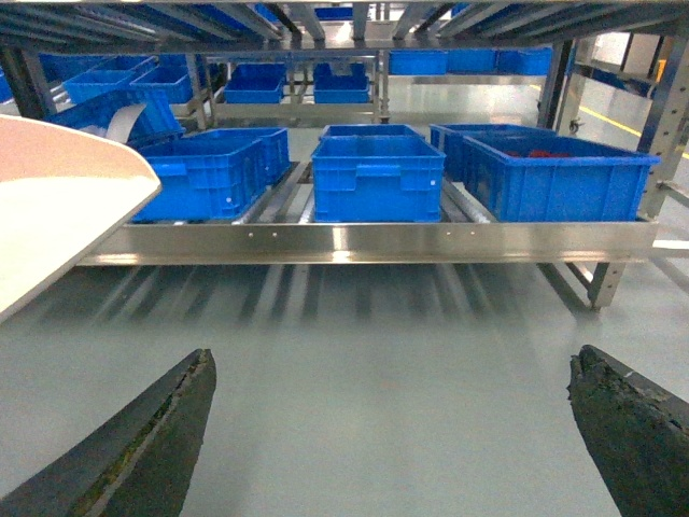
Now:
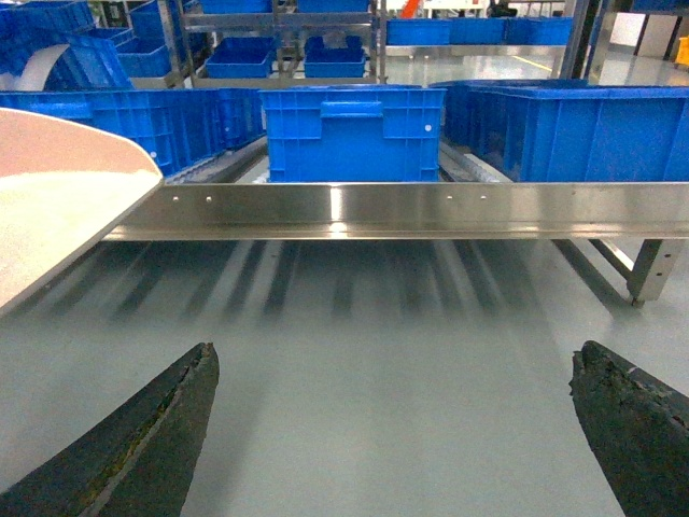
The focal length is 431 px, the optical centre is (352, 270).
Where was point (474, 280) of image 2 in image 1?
[467, 290]
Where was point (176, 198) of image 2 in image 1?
[251, 234]
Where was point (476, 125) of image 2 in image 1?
[468, 168]
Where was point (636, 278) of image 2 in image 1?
[594, 289]
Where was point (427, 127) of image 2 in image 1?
[432, 182]
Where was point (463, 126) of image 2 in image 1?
[458, 167]
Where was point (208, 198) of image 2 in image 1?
[274, 234]
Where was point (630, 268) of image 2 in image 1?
[589, 281]
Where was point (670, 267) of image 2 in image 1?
[617, 281]
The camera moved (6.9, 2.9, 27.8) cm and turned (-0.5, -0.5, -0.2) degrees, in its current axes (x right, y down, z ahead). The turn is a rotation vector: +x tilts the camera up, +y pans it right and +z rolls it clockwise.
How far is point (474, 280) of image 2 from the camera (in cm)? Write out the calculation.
In image 1: (467, 290)
Lens distortion: small
Without the rotation = (467, 290) rotated by (0.5, 0.5, 0.2) degrees = (471, 287)
Parallax in y = 287 − 280 = 7 px, too small to triangulate
Estimated depth ≈ 111.1 cm
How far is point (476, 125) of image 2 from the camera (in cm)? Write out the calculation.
In image 1: (468, 168)
Lens distortion: small
Without the rotation = (468, 168) rotated by (0.5, 0.5, 0.2) degrees = (473, 164)
Parallax in y = 164 − 125 = 39 px
Pixels from centre = 164 − 270 = -106 px
Depth = (focal length × move down − pixels from centre × move ahead) ÷ parallax = (431 × 2.9 − (-106) × 27.8) ÷ 39 = (1249.9 − (-2946.8)) ÷ 39 = 4196.7 ÷ 39 = 107.6 cm
